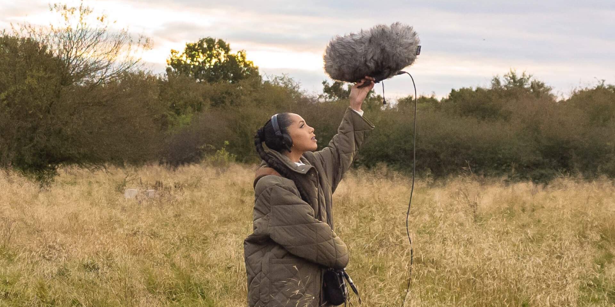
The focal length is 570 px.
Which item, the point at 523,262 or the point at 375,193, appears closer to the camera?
the point at 523,262

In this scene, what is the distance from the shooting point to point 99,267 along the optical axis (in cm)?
603

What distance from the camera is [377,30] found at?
3.24 metres

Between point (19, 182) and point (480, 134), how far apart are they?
1637 cm

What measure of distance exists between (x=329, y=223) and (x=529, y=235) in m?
4.45

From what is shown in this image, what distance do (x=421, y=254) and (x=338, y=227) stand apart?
2199mm

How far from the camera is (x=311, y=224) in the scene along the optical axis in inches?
107

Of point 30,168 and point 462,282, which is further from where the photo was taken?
point 30,168

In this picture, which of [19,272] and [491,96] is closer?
[19,272]

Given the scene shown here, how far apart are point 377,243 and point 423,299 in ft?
8.08

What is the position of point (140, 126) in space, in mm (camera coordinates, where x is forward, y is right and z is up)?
(18203, -5294, 848)

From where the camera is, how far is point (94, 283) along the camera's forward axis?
5531 millimetres

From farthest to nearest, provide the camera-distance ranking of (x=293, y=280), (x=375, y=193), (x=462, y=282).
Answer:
1. (x=375, y=193)
2. (x=462, y=282)
3. (x=293, y=280)

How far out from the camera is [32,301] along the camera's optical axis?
514cm

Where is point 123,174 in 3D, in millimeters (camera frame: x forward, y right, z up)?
(22297, -7132, -827)

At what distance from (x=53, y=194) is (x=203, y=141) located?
1747cm

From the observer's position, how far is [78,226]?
26.0 ft

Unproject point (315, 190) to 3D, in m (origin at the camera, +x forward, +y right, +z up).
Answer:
(2.91, 0.04, -0.19)

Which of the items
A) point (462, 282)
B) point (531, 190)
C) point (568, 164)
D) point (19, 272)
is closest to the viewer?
point (462, 282)

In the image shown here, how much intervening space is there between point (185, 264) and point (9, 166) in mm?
12737

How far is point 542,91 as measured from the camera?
27.8 meters

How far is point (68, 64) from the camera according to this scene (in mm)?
17266

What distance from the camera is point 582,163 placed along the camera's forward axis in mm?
21062
